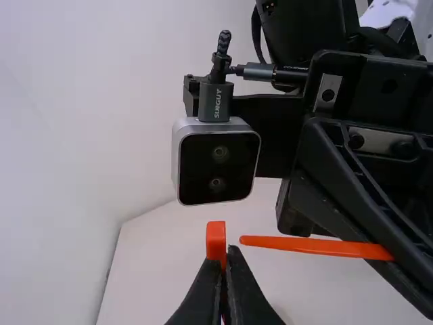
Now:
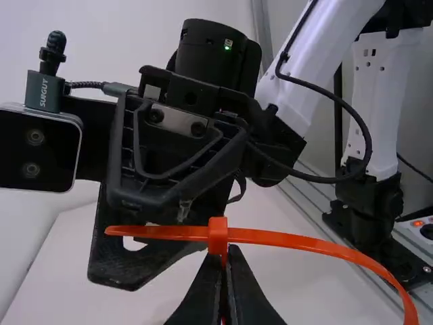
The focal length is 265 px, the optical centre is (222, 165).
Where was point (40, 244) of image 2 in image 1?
[112, 253]
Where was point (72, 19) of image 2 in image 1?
[109, 45]
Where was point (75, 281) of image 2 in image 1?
[150, 284]
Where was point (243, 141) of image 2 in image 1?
moved
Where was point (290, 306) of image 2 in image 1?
[363, 292]
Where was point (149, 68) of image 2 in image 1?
moved
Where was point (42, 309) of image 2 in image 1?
[128, 311]
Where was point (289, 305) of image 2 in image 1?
[361, 291]
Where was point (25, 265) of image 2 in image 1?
[104, 273]
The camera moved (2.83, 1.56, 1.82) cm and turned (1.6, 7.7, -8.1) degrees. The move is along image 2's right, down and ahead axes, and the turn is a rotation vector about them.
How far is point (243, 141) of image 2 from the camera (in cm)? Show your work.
Same point in image 1: it moved, so can't triangulate
Depth by eye ≈ 13.5 cm
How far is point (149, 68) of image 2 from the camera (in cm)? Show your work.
Same point in image 1: it moved, so can't triangulate
Depth by eye ≈ 15.5 cm
